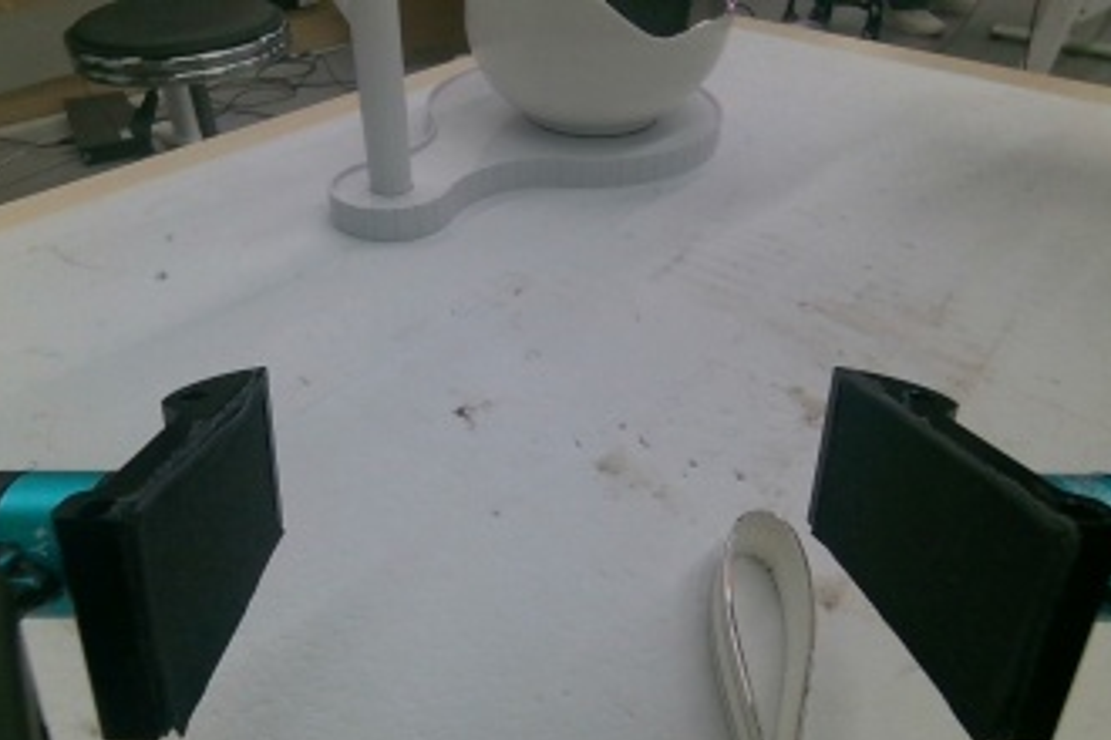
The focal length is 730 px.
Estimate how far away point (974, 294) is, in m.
0.30
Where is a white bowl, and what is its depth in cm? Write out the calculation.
Position in the image: (584, 72)
Edges: (483, 67), (712, 67)
Span in pixels = 712 - 483 = 229 px
True span: about 11.2 cm
Distance = focal length * true span / span in pixels = 730 * 11.2 / 229 = 35.7 cm
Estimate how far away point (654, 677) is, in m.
0.17
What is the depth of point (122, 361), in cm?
26.6
